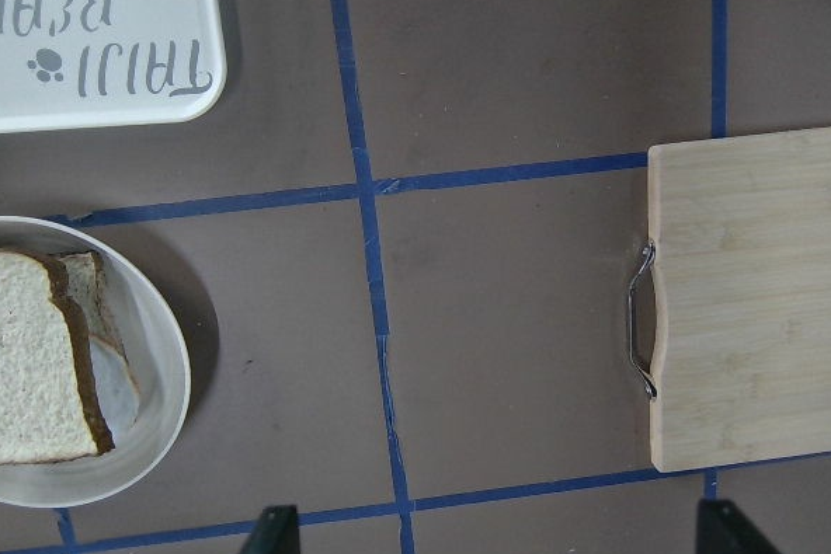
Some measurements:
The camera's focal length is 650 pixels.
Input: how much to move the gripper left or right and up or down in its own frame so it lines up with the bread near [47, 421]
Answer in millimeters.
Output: 258mm to the left; 55mm down
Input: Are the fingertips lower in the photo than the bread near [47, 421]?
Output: yes
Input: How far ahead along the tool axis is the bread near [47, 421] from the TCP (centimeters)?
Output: about 23.5cm
